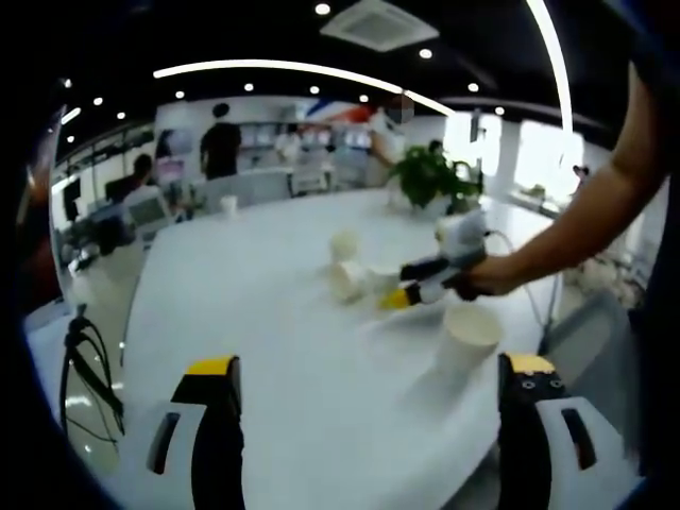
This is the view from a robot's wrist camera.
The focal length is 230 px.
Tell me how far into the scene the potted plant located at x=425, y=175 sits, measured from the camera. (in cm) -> roughly 85.2 centimeters
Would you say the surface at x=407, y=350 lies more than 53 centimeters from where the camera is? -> no
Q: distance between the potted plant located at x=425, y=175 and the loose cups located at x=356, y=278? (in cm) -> roughly 66.1 centimeters
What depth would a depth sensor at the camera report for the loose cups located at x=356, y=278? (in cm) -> roughly 37.7 centimeters
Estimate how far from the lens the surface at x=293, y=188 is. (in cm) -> roughly 126.5 centimeters
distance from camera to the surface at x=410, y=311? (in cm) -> roughly 38.9 centimeters
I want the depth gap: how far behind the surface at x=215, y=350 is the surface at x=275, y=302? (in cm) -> roughly 12.1 centimeters
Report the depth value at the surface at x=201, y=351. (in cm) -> roughly 26.2 centimeters
